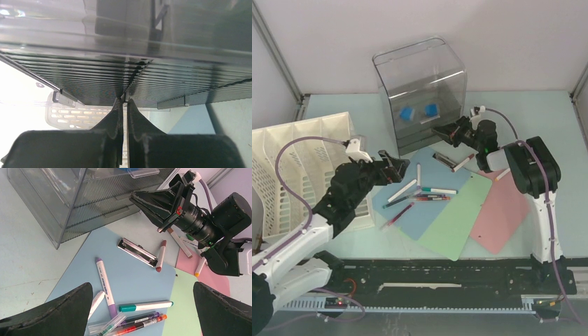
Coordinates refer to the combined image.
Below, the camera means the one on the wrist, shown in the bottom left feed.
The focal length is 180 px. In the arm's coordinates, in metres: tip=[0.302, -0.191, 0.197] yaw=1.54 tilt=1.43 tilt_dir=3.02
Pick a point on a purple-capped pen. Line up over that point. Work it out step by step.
Purple-capped pen: pixel (105, 287)
Where the gripper would land: (82, 323)
Error right in the image ≈ 0.029 m
Error up in the image ≈ 0.065 m
Image right, in the arm's axes = (cos(yaw), sin(yaw)) = (cos(1.54), sin(1.54)) = (0.031, 1.000)
Image up, in the arm's axes = (-sin(yaw), cos(yaw)) = (-1.000, 0.031)
Move = error right · image right + error up · image up = 0.029 · (0.031, 1.000) + 0.065 · (-1.000, 0.031) = (-0.064, 0.031) m
Target = tip + move = (0.302, -0.191) + (-0.064, 0.031) = (0.238, -0.160) m
Length of the move = √((-0.064)² + 0.031²) = 0.071 m
Lined up before moving (within 0.02 m)? 0.071 ≥ 0.02, so no
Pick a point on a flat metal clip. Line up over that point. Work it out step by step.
Flat metal clip: pixel (136, 252)
Where the gripper would land: (82, 323)
Error right in the image ≈ 0.090 m
Error up in the image ≈ 0.162 m
Image right, in the arm's axes = (cos(yaw), sin(yaw)) = (cos(1.54), sin(1.54)) = (0.031, 1.000)
Image up, in the arm's axes = (-sin(yaw), cos(yaw)) = (-1.000, 0.031)
Move = error right · image right + error up · image up = 0.090 · (0.031, 1.000) + 0.162 · (-1.000, 0.031) = (-0.159, 0.095) m
Target = tip + move = (0.302, -0.191) + (-0.159, 0.095) = (0.143, -0.096) m
Length of the move = √((-0.159)² + 0.095²) = 0.185 m
Lined up before moving (within 0.02 m)? 0.185 ≥ 0.02, so no
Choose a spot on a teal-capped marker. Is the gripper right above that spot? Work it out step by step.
Teal-capped marker: pixel (146, 306)
Where the gripper would land: (82, 323)
Error right in the image ≈ 0.112 m
Error up in the image ≈ 0.041 m
Image right, in the arm's axes = (cos(yaw), sin(yaw)) = (cos(1.54), sin(1.54)) = (0.031, 1.000)
Image up, in the arm's axes = (-sin(yaw), cos(yaw)) = (-1.000, 0.031)
Move = error right · image right + error up · image up = 0.112 · (0.031, 1.000) + 0.041 · (-1.000, 0.031) = (-0.038, 0.113) m
Target = tip + move = (0.302, -0.191) + (-0.038, 0.113) = (0.264, -0.078) m
Length of the move = √((-0.038)² + 0.113²) = 0.119 m
Lined up (within 0.02 m)? 0.119 ≥ 0.02, so no
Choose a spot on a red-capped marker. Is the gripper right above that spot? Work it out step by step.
Red-capped marker: pixel (161, 255)
Where the gripper would land: (82, 323)
Error right in the image ≈ 0.153 m
Error up in the image ≈ 0.168 m
Image right, in the arm's axes = (cos(yaw), sin(yaw)) = (cos(1.54), sin(1.54)) = (0.031, 1.000)
Image up, in the arm's axes = (-sin(yaw), cos(yaw)) = (-1.000, 0.031)
Move = error right · image right + error up · image up = 0.153 · (0.031, 1.000) + 0.168 · (-1.000, 0.031) = (-0.163, 0.158) m
Target = tip + move = (0.302, -0.191) + (-0.163, 0.158) = (0.139, -0.033) m
Length of the move = √((-0.163)² + 0.158²) = 0.227 m
Lined up (within 0.02 m)? 0.227 ≥ 0.02, so no
